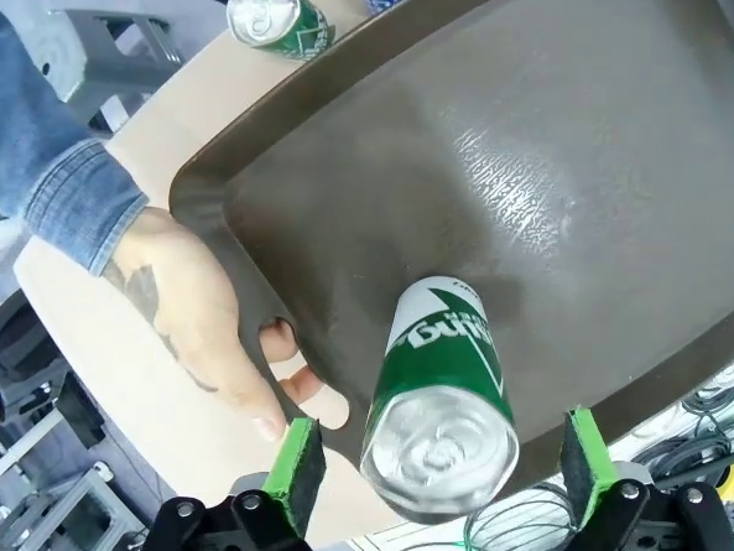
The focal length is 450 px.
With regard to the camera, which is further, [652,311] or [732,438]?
[732,438]

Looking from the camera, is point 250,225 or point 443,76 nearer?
point 443,76

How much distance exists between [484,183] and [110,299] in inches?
18.00

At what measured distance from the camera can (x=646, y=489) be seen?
8.3cm

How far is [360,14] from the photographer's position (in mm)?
364

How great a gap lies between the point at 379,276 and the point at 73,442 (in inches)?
90.09

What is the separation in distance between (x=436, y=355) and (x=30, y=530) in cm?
242.2

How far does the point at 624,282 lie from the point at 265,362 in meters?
0.226

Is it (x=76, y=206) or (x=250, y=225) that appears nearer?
(x=76, y=206)

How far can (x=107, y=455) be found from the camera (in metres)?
1.788

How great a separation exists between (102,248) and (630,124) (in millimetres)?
298

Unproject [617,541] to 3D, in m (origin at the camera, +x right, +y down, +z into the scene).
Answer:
(0.051, 0.054, 0.070)

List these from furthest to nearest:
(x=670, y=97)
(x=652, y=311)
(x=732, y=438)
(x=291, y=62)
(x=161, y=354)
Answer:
1. (x=732, y=438)
2. (x=161, y=354)
3. (x=291, y=62)
4. (x=652, y=311)
5. (x=670, y=97)

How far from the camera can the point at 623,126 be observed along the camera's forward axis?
0.224 meters

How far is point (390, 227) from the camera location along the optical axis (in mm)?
261

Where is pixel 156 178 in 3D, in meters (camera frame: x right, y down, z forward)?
(-0.223, -0.103, 0.435)

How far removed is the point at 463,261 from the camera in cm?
26.0

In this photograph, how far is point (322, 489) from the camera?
53.8 centimetres

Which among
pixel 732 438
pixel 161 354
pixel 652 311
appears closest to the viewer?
pixel 652 311

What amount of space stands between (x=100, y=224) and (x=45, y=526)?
2058 millimetres

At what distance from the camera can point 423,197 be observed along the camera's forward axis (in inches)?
10.00

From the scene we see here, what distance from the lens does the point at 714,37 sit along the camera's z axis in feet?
0.642

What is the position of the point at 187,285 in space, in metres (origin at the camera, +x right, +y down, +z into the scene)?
(-0.086, 0.004, 0.205)
